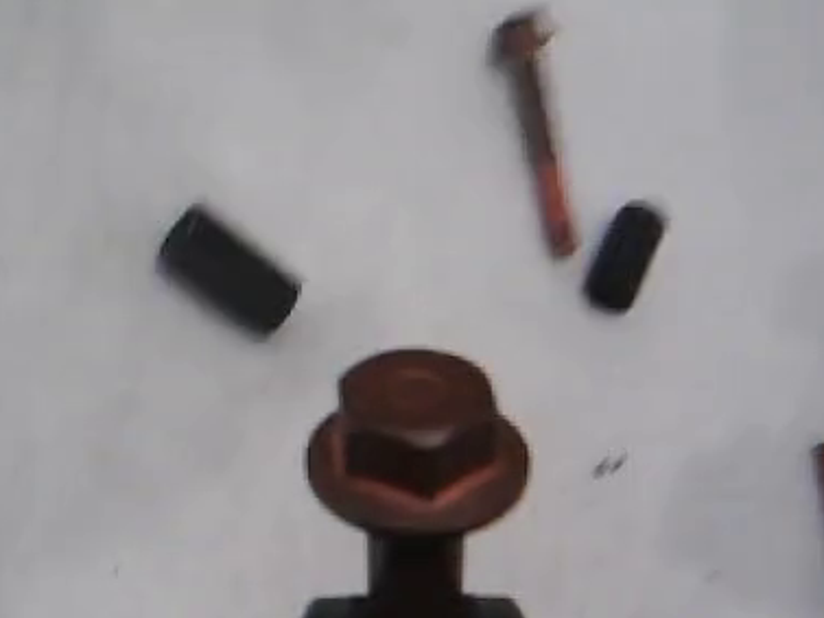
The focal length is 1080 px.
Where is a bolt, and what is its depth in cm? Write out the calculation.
Pixel: (516, 46)
Endpoints: (519, 15), (546, 238)
Size in pixels = sqrt((546 - 519)^2 + (238 - 15)^2) = 225 px
Actual size: about 6.2 cm
Depth = focal length * actual size / size in pixels = 1080 * 6.2 / 225 = 29.8 cm
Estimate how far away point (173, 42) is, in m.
0.251
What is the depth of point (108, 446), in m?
0.241
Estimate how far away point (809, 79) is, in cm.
38.7
